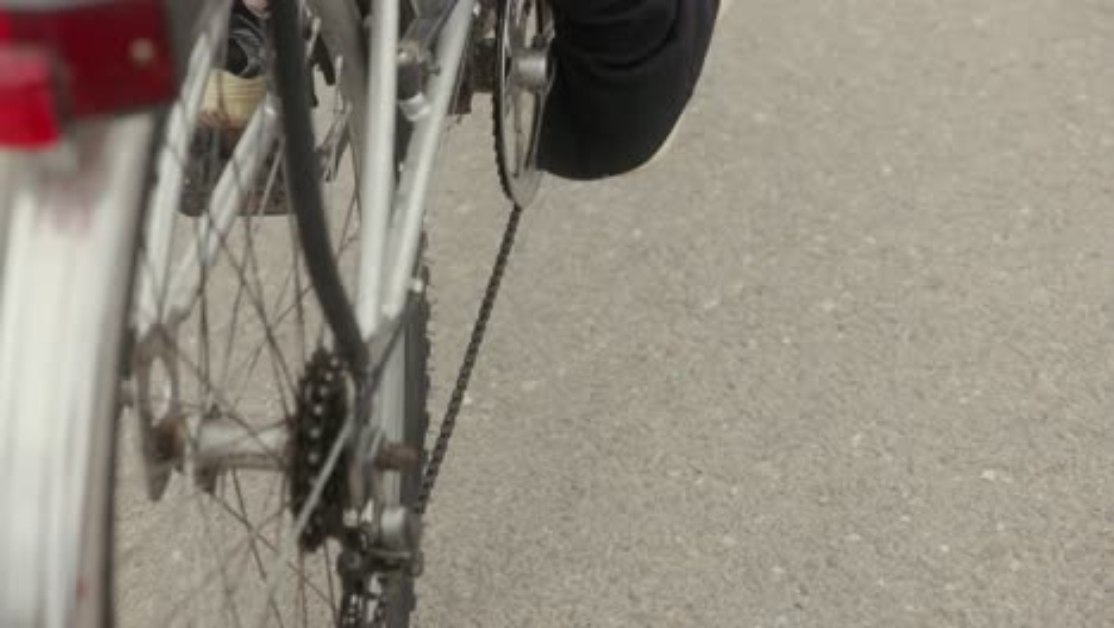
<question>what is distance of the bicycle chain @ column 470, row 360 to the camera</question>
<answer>around 1.62 m</answer>
